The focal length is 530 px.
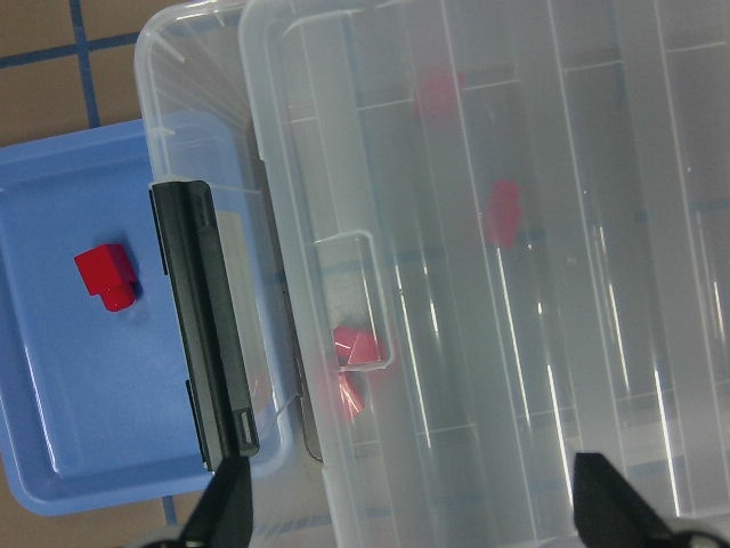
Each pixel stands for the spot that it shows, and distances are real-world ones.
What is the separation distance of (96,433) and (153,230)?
19.9cm

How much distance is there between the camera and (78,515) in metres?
0.50

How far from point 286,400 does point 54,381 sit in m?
0.22

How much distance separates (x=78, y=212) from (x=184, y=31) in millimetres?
249

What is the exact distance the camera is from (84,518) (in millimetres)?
502

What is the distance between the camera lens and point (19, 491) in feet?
1.56

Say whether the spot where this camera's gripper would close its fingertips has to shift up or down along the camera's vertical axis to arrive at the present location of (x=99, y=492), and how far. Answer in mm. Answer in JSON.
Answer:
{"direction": "down", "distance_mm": 141}

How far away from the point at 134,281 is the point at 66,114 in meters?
0.16

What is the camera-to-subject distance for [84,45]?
475 mm

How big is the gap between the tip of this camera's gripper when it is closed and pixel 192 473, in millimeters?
384

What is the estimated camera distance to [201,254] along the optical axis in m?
0.32

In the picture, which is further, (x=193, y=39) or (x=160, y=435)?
(x=160, y=435)

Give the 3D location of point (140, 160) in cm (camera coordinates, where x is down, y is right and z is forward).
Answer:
(-10.5, -20.7, 48.1)

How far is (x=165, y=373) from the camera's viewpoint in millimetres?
492

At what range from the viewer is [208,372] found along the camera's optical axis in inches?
12.45

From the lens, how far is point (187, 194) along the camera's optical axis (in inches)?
12.35

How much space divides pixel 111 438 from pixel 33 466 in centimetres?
7.0

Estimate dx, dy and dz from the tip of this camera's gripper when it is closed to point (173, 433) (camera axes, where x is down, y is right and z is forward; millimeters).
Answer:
(90, -194, 335)

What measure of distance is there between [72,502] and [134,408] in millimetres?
99

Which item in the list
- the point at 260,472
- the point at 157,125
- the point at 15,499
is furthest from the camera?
the point at 15,499

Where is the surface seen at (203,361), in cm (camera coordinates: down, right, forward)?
(5.1, -9.8, 31.5)

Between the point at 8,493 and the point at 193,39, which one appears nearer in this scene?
the point at 193,39

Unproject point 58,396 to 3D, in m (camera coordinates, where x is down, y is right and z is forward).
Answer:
(0.113, -0.290, 0.495)

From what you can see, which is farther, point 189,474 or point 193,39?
point 189,474

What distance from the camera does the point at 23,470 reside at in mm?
475

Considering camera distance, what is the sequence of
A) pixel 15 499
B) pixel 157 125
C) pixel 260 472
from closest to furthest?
pixel 157 125 < pixel 260 472 < pixel 15 499
